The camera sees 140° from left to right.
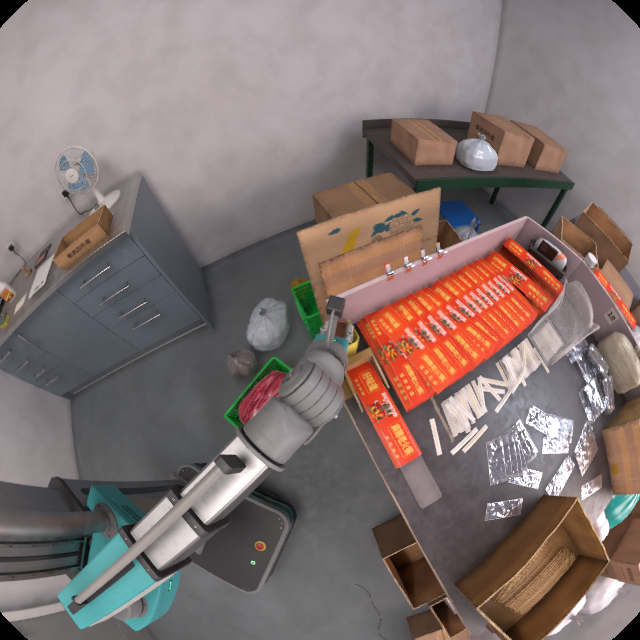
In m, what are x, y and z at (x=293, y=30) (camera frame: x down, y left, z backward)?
(-1.470, 0.135, -0.728)

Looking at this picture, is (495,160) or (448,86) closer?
(495,160)

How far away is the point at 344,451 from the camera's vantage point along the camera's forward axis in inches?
46.36

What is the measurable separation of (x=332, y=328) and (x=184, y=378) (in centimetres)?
138.9

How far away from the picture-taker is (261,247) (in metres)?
1.868

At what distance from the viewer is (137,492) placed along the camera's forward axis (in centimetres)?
57.5

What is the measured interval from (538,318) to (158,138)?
1.834 m

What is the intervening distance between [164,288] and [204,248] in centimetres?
69.5

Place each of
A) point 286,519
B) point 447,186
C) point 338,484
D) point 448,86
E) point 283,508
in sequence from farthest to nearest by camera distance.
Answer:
point 448,86 > point 338,484 > point 447,186 > point 283,508 > point 286,519

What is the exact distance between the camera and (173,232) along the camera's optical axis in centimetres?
140.4

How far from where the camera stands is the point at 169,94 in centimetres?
78.7

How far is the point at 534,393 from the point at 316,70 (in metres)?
1.754

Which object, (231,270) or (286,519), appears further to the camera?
(231,270)

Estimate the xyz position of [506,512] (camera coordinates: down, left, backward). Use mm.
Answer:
(462, -447, -390)

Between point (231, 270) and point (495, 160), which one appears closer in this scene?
point (495, 160)

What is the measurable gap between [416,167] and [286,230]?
1158 millimetres

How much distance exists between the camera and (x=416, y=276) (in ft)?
1.986

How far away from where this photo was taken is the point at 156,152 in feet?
3.315

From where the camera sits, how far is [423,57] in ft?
3.297

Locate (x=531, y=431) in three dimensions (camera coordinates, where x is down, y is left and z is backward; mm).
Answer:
(288, -546, -475)

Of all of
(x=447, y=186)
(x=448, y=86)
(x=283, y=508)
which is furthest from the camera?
(x=448, y=86)

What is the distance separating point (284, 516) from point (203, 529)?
800 mm

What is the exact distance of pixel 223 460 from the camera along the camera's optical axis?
23.7 centimetres
